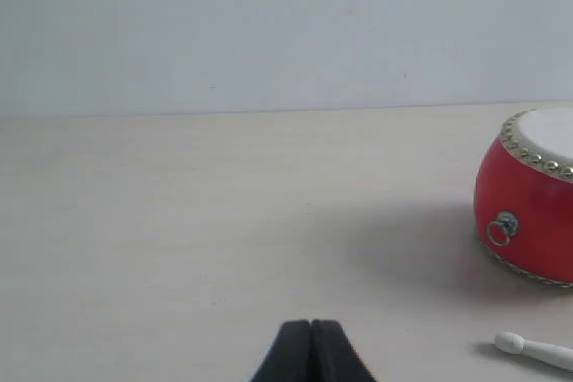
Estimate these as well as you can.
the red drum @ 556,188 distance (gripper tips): 0.287 meters
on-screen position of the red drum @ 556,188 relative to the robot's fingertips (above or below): above
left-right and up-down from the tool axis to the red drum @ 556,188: 0.169 meters to the right, 0.028 meters down
